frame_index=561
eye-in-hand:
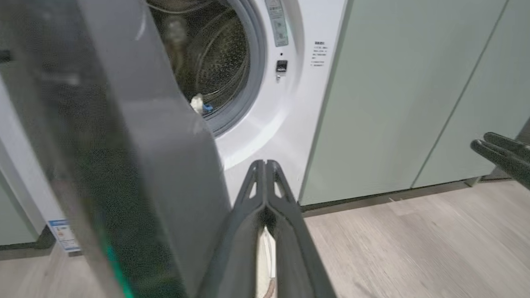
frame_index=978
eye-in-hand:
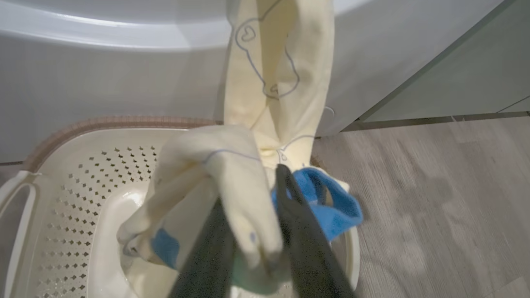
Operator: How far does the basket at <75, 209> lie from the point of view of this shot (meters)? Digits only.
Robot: 0.283
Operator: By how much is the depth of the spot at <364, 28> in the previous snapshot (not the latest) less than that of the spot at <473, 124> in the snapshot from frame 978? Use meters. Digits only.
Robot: 0.223
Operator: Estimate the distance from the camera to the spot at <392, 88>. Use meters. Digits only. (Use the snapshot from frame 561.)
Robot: 0.551
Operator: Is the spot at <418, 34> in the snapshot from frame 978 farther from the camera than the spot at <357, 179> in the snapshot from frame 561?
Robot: No
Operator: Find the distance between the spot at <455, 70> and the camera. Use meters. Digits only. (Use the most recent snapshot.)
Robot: 0.300
